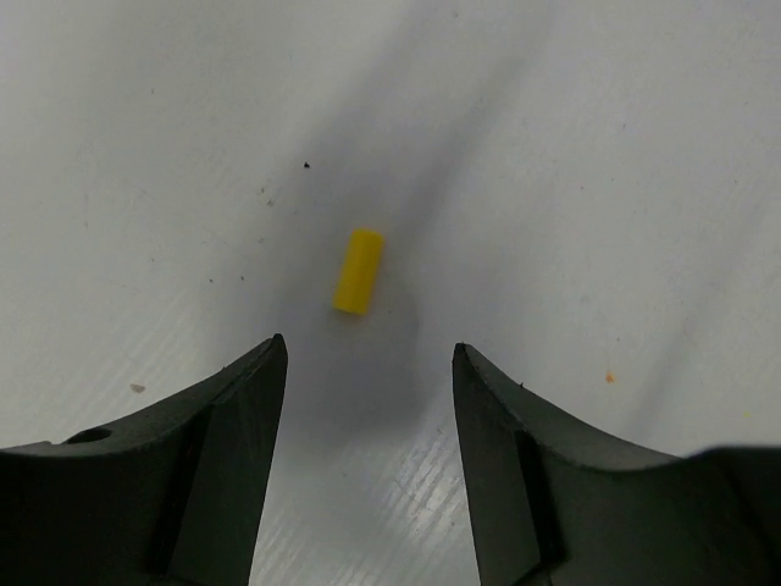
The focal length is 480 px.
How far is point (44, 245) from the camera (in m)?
0.164
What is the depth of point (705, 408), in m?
0.202
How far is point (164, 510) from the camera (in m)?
0.070
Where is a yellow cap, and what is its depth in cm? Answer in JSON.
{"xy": [361, 261], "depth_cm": 17.8}
